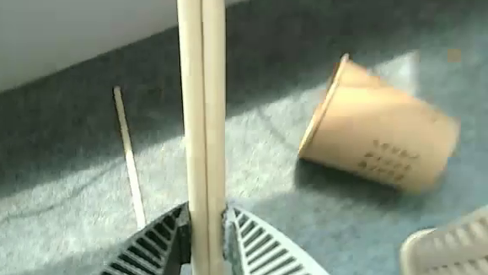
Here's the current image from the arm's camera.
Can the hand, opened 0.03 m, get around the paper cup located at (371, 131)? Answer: no
